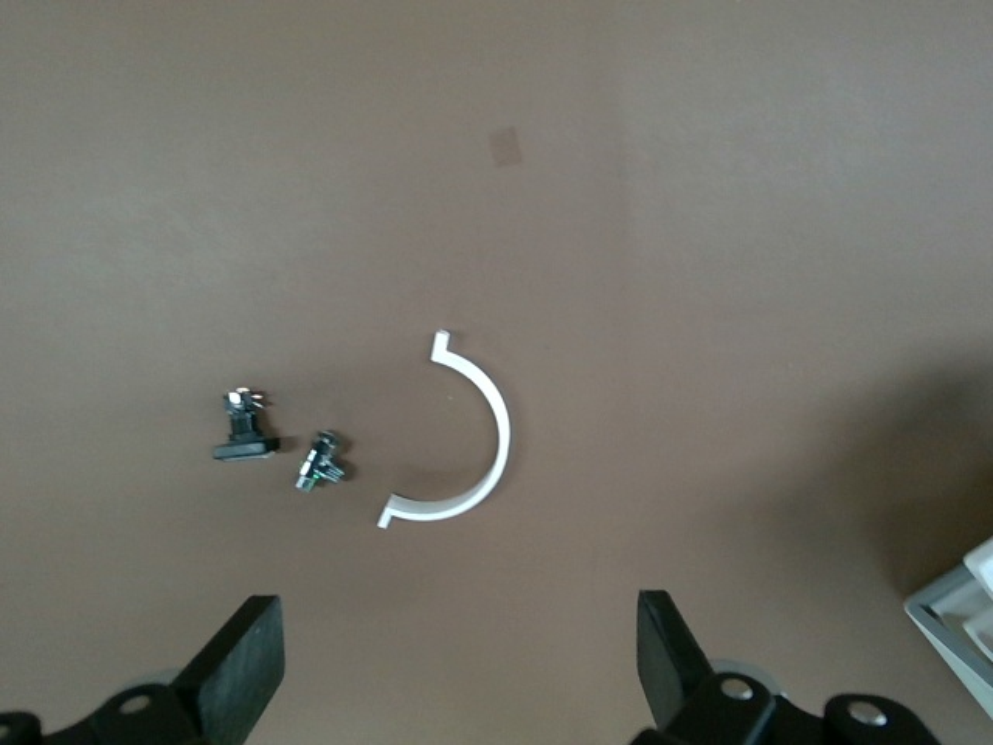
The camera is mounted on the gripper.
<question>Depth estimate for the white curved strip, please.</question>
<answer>The distance between the lens and the white curved strip is 56.4 centimetres.</answer>
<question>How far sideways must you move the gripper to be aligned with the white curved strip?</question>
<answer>The left/right displacement of the white curved strip relative to the tool tip is 8.4 centimetres to the left.</answer>
